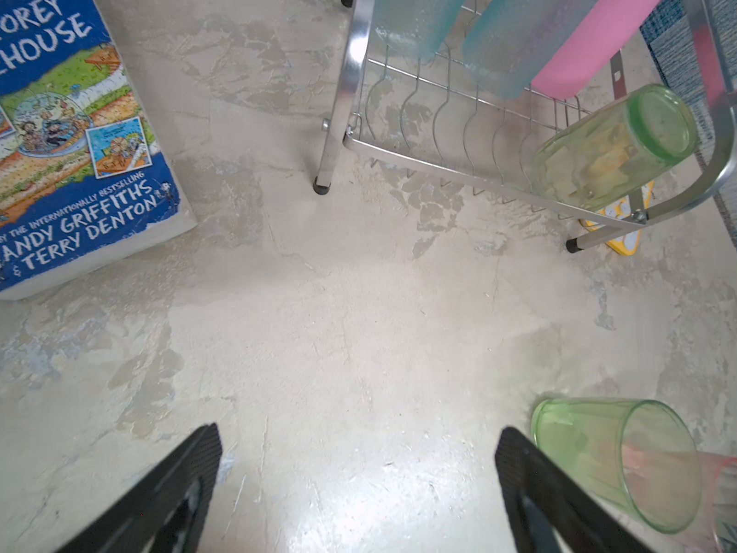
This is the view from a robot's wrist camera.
Q: Depth of the book near (x=53, y=143) from the viewer?
1. 148 mm
2. 210 mm
3. 297 mm
A: 2. 210 mm
Q: Estimate the camera's range to the spot at (x=208, y=281).
1. 166 mm
2. 251 mm
3. 110 mm
A: 2. 251 mm
Q: Which is nearer to us in this shot, the spot at (x=255, y=29) or the spot at (x=71, y=332)?
1. the spot at (x=255, y=29)
2. the spot at (x=71, y=332)
A: 2. the spot at (x=71, y=332)
